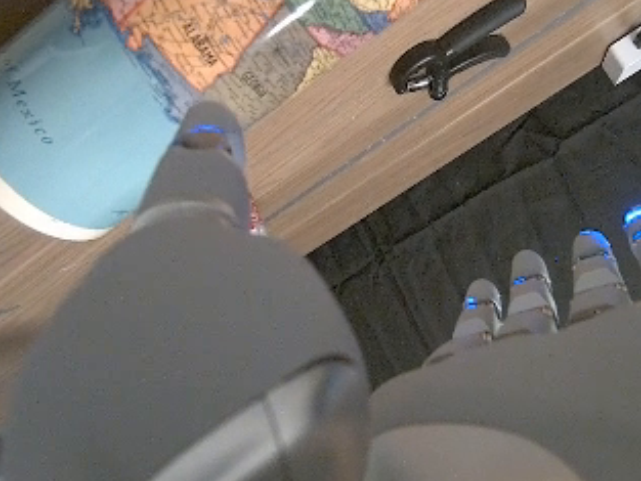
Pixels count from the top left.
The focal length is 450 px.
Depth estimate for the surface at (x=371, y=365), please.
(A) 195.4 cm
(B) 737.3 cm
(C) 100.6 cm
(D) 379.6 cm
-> C
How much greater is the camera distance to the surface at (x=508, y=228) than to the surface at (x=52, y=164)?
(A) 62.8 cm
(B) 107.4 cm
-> A
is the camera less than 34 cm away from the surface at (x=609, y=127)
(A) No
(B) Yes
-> A
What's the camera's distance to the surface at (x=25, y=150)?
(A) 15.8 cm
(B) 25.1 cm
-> B
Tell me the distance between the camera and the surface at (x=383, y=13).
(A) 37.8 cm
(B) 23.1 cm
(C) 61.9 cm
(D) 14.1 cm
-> B
